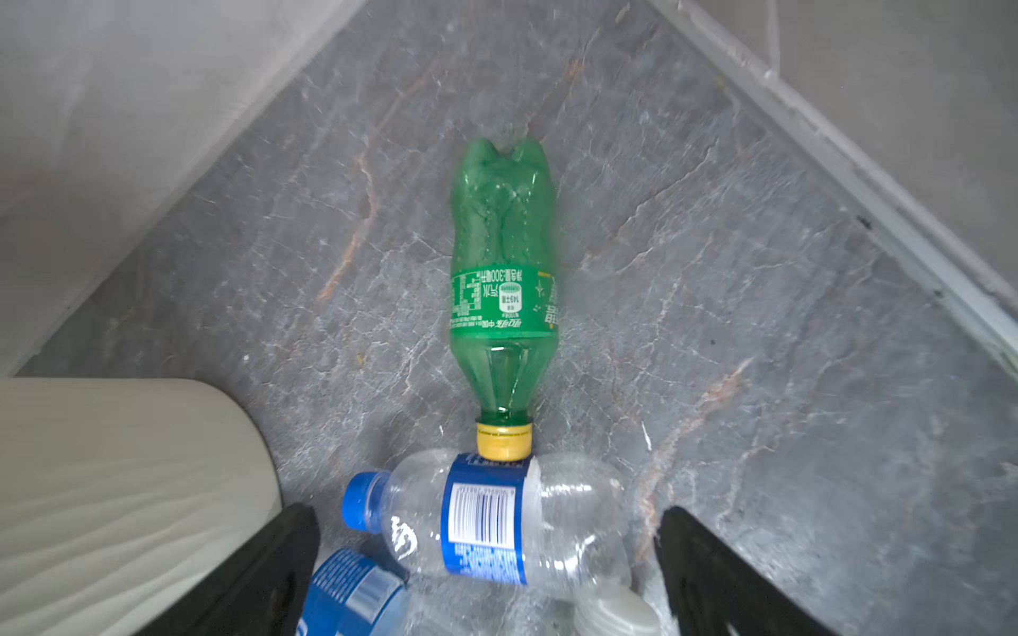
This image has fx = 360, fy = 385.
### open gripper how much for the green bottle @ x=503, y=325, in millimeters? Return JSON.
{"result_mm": 56}

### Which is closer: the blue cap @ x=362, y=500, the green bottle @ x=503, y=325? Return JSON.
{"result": "green bottle"}

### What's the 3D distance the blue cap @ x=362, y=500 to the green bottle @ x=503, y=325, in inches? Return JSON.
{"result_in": 5.1}

